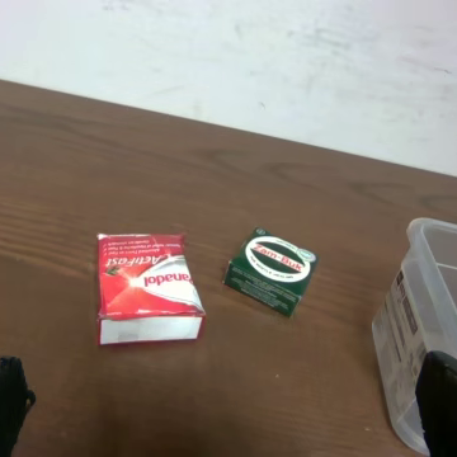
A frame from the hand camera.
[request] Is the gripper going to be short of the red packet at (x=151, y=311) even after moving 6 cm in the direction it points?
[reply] Yes
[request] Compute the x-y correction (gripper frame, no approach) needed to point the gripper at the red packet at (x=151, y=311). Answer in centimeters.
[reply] 3.9 cm left; 9.3 cm down
